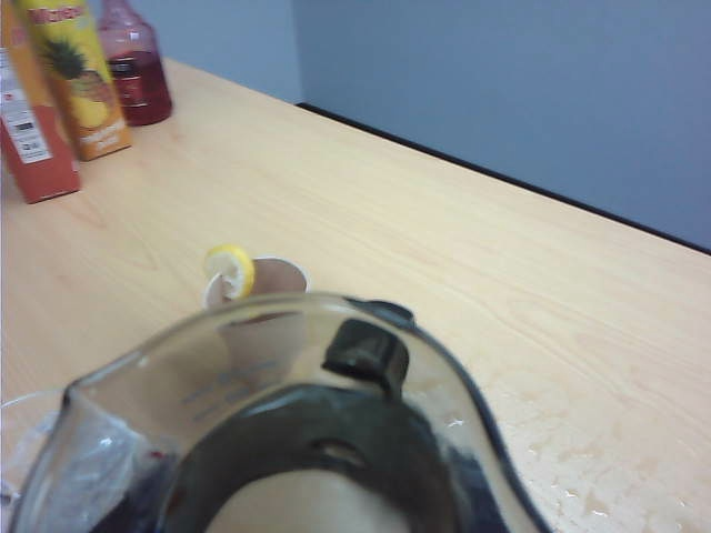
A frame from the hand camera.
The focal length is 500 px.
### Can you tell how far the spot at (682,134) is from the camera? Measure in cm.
139.4 centimeters

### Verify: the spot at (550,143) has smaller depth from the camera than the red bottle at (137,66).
Nope

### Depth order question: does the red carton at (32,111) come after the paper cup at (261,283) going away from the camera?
Yep

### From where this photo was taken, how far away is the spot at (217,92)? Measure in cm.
89.3 centimeters

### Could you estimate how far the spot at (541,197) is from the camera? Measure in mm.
611 millimeters

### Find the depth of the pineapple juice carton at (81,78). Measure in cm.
64.7 centimeters

